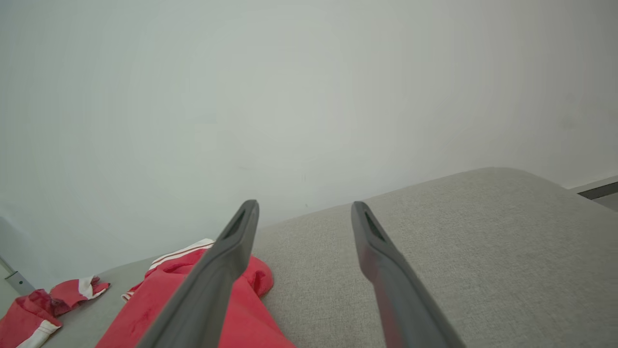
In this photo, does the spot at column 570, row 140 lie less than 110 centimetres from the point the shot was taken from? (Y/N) Y
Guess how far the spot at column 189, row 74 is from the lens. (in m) Close to 0.626 metres.
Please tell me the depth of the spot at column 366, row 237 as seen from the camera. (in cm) I'd say 8.8 centimetres.
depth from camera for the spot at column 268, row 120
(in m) Estimated at 0.651 metres.
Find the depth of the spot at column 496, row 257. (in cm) Depth: 23.5 centimetres.
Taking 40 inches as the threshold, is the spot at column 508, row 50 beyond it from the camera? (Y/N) N
